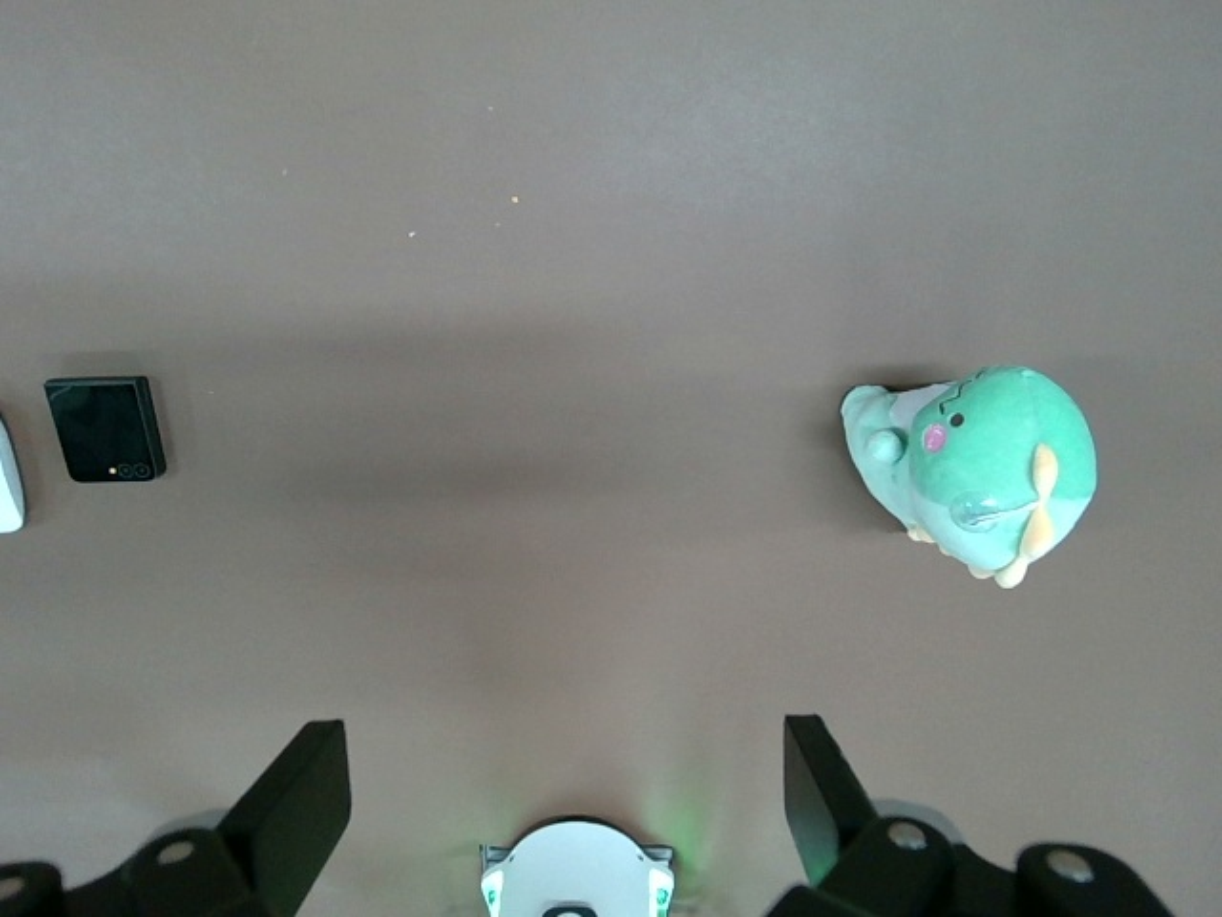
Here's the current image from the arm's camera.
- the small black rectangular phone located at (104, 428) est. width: 7.6 centimeters
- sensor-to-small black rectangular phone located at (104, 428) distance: 57.2 centimeters
